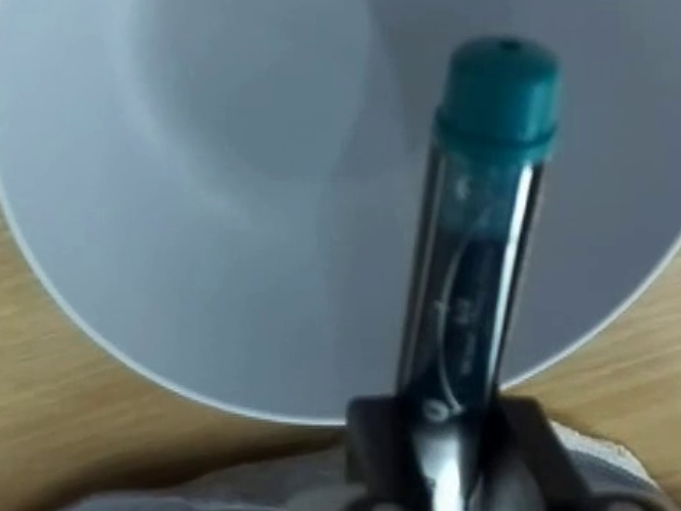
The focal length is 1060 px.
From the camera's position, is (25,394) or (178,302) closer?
(178,302)

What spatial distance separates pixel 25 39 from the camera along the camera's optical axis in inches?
9.34

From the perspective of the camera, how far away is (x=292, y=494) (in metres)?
0.340

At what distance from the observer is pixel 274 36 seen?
0.954ft

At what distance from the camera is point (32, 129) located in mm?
248

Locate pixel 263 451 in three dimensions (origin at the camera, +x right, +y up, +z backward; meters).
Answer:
(-0.028, -0.069, -0.369)

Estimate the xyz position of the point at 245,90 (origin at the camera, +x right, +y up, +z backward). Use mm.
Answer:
(-27, 45, -296)

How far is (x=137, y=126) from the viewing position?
289 millimetres

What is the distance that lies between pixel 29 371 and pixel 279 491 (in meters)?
0.092

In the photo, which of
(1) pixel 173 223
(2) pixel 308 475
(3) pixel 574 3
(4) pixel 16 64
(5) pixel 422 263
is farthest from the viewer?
(2) pixel 308 475

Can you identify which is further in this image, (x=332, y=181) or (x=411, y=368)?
(x=332, y=181)

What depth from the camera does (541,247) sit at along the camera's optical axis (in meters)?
0.284

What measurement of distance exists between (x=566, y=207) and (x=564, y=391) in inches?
4.33

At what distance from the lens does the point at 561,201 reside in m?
0.283

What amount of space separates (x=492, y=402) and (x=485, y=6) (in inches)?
5.87

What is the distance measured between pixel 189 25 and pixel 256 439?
150mm

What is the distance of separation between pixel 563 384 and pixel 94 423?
0.163 meters

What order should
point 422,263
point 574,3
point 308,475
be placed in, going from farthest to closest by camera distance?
point 308,475, point 574,3, point 422,263

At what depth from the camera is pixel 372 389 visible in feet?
0.928

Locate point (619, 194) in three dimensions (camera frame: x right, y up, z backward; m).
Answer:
(0.068, 0.015, -0.272)

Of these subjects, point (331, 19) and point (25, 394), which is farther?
point (25, 394)

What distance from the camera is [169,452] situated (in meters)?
0.367

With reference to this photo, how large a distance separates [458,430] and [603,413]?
0.233m
